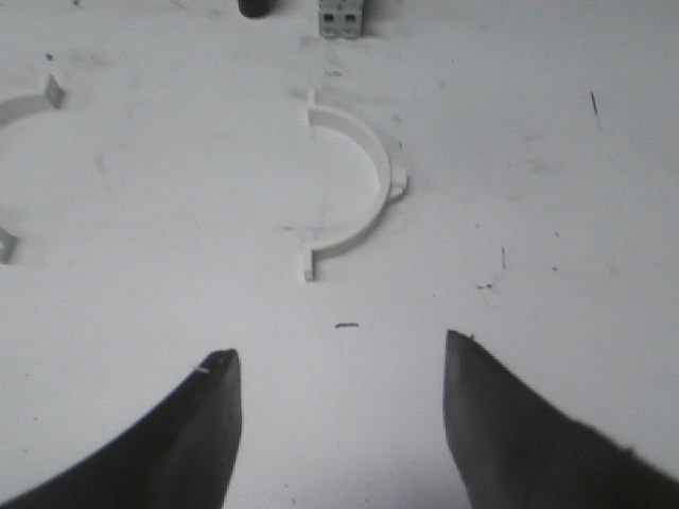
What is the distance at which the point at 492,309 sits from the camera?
0.35 m

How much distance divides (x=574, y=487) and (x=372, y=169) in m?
0.34

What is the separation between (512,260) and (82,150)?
1.067ft

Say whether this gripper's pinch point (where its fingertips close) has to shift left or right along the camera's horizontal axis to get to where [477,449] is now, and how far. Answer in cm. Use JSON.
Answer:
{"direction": "right", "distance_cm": 2.3}

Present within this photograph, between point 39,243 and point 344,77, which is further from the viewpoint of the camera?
point 344,77

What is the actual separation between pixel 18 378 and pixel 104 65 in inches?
9.84

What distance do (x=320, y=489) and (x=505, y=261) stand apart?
191mm

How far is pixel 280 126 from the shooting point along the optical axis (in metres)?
0.41

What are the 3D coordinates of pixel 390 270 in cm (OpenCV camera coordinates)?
(3.8, 2.0, 36.2)

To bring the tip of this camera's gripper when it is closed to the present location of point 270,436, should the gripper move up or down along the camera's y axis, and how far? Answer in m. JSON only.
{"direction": "down", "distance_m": 0.085}

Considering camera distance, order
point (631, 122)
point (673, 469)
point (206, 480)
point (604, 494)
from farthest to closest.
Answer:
point (631, 122), point (673, 469), point (206, 480), point (604, 494)

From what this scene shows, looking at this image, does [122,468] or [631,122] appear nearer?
[122,468]

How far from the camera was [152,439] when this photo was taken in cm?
7.8

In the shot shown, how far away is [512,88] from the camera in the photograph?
0.42 m

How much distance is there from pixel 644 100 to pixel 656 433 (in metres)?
0.26

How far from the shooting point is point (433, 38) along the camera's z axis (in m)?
0.45

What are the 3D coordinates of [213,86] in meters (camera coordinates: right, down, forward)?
(-0.099, -0.125, 0.422)

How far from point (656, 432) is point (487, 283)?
0.434 ft

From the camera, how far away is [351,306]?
35.0cm

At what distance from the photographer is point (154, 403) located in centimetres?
32.3

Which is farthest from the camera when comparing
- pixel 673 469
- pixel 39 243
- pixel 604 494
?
pixel 39 243

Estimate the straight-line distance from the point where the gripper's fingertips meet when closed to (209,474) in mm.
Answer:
37

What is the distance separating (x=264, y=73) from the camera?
1.406ft

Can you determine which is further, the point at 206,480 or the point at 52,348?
the point at 52,348

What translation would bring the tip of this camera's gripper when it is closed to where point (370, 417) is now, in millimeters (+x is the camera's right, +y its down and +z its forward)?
(18, 76, 205)

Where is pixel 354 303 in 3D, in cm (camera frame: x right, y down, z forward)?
(1.3, 4.2, 35.2)

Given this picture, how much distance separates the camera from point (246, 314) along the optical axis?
347 mm
